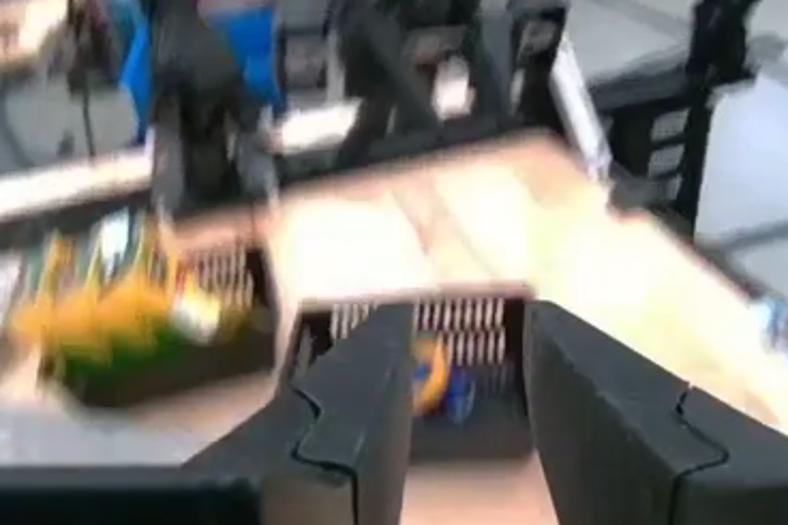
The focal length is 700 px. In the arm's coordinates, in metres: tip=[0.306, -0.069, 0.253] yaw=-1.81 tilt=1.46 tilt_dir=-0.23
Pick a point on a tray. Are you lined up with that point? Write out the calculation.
Tray: at (472, 316)
Going straight down, the gripper lands: below the picture
Error right in the picture ≈ 0.002 m
Error up in the picture ≈ 0.291 m
Picture right, in the arm's axes = (cos(yaw), sin(yaw)) = (cos(-1.81), sin(-1.81)) = (-0.237, -0.972)
Picture up, in the arm's axes = (-sin(yaw), cos(yaw)) = (0.972, -0.237)
Move = error right × picture right + error up × picture up = 0.002 × (-0.237, -0.972) + 0.291 × (0.972, -0.237) = (0.282, -0.071) m
Target = tip + move = (0.306, -0.069) + (0.282, -0.071) = (0.588, -0.140) m
Distance to move = √(0.282² + (-0.071)²) = 0.291 m
Lined up (within 0.02 m)? 0.291 ≥ 0.02, so no
